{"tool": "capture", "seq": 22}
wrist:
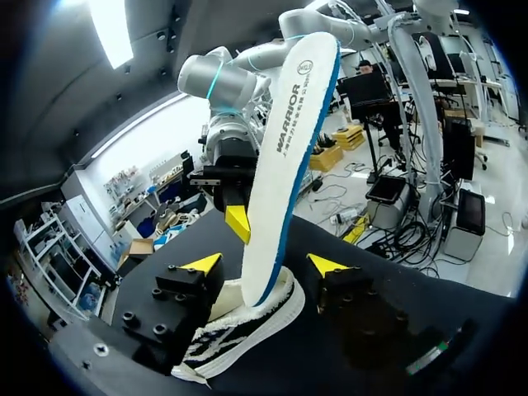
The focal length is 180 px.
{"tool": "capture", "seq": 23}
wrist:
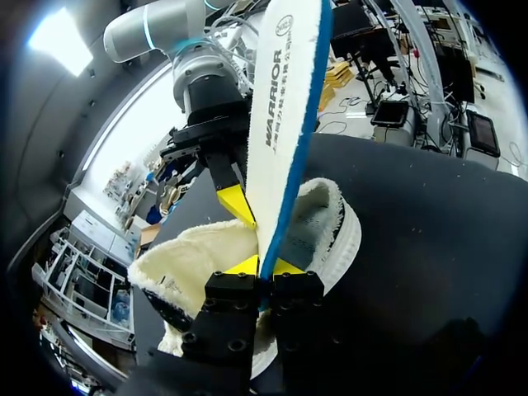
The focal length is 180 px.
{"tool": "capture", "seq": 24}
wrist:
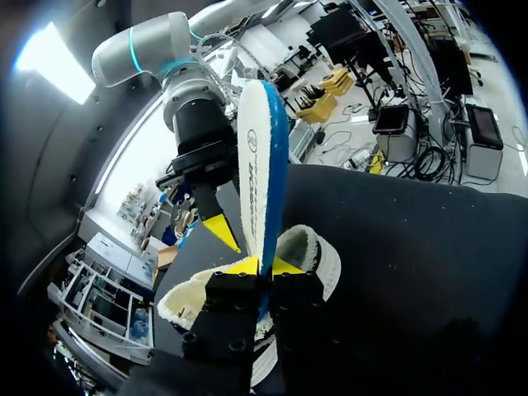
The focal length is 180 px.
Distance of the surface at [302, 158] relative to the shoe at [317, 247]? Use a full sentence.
The segment joining the shoe at [317, 247] and the surface at [302, 158] has a length of 5.6 feet.
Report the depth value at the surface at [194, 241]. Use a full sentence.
In camera coordinates, the surface at [194, 241] has a depth of 1.7 feet.
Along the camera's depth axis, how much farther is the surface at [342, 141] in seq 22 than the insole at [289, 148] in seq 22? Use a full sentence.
Depth-wise, the surface at [342, 141] in seq 22 exceeds the insole at [289, 148] in seq 22 by 7.4 feet.
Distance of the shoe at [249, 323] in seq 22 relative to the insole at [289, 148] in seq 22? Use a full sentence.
Between the insole at [289, 148] in seq 22 and the shoe at [249, 323] in seq 22, the distance is 0.6 feet.
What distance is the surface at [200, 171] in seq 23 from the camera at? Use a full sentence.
The surface at [200, 171] in seq 23 sits 4.4 feet from the camera.
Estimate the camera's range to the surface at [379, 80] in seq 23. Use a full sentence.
In camera coordinates, the surface at [379, 80] in seq 23 has a depth of 5.0 feet.
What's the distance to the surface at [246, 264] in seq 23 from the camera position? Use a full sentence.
The image puts the surface at [246, 264] in seq 23 at a depth of 0.3 feet.
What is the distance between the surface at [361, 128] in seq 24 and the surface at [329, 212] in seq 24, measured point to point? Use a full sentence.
In the real scene, the surface at [361, 128] in seq 24 and the surface at [329, 212] in seq 24 are separated by 5.2 feet, point to point.
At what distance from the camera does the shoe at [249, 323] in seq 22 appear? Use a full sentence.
The image puts the shoe at [249, 323] in seq 22 at a depth of 0.5 feet.
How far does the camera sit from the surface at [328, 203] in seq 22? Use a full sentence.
The surface at [328, 203] in seq 22 sits 5.3 feet from the camera.
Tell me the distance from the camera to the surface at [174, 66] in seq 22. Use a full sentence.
Along the camera's viewing axis, the surface at [174, 66] in seq 22 is 9.1 feet out.
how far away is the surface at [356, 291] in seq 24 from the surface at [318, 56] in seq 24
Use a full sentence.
The estimated distance from the surface at [356, 291] in seq 24 to the surface at [318, 56] in seq 24 is 22.0 feet.
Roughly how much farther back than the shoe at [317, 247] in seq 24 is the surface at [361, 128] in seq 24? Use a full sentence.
The camera's distance to the surface at [361, 128] in seq 24 is greater than its distance to the shoe at [317, 247] in seq 24 by 4.1 feet.
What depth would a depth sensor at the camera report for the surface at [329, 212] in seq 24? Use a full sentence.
From where the picture was taken, the surface at [329, 212] in seq 24 is about 0.7 feet away.
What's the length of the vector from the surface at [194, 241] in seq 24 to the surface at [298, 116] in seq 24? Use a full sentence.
Measured in 3D, the distance from the surface at [194, 241] in seq 24 to the surface at [298, 116] in seq 24 is 6.7 feet.
